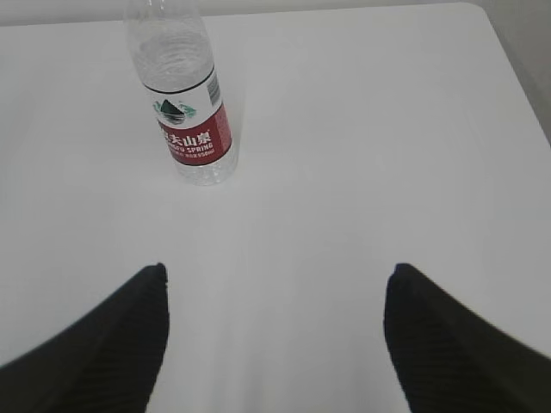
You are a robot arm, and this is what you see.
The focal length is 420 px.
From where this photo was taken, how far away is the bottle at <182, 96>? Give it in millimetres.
About 335 mm from the camera.
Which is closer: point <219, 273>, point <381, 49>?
Point <219, 273> is closer.
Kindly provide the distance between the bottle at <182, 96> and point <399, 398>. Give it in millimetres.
Looks like 275 mm.
